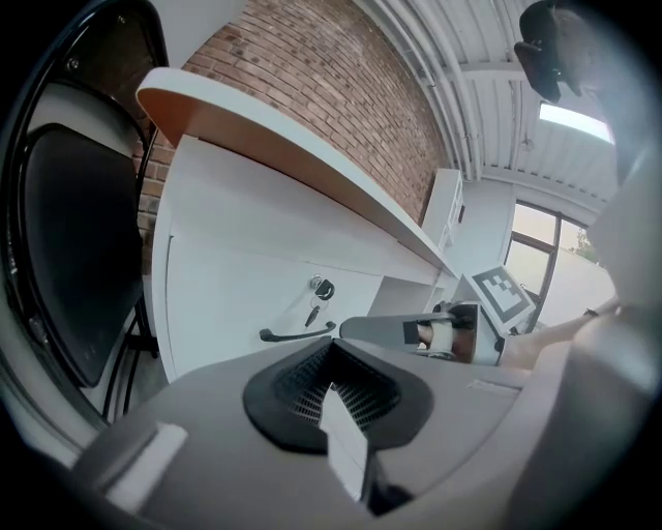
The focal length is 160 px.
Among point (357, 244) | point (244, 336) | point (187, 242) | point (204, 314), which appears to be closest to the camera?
point (187, 242)

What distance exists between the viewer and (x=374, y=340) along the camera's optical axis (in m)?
0.133

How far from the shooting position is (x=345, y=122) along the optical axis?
710 mm

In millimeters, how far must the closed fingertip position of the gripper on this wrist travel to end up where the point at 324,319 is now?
128

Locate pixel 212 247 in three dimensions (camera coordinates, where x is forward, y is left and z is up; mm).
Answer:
(115, 103, 13)

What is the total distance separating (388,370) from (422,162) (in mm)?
1962

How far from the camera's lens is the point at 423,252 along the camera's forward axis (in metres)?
0.319

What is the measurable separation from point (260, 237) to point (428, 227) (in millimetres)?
1873

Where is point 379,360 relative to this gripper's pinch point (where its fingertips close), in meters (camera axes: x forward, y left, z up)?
(-0.038, -0.016, 0.002)

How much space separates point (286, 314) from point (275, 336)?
0.030 metres

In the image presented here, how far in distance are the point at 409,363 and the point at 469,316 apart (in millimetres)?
86

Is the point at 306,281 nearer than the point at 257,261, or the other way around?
the point at 257,261

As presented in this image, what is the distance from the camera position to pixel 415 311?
2.279 feet

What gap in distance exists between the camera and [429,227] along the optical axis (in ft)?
5.131

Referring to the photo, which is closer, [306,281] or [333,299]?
[306,281]

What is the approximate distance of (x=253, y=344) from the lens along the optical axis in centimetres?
16.8

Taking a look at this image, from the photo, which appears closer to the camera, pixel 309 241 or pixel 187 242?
pixel 187 242

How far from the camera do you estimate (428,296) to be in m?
0.657

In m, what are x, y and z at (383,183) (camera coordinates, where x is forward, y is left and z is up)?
(1.075, -0.382, 0.595)

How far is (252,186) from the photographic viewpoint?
0.392ft

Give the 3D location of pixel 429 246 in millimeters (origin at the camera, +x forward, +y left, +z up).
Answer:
(248, -171, 28)

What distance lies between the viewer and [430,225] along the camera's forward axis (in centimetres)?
156.0

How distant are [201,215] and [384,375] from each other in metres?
0.163

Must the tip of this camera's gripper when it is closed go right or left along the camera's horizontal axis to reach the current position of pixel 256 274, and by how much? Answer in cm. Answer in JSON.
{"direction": "left", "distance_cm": 8.5}

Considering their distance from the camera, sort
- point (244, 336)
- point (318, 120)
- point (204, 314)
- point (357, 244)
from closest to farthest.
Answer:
point (204, 314), point (244, 336), point (357, 244), point (318, 120)

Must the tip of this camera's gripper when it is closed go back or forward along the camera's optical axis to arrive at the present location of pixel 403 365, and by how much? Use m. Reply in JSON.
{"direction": "back", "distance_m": 0.045}

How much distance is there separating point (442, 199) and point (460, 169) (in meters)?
1.523
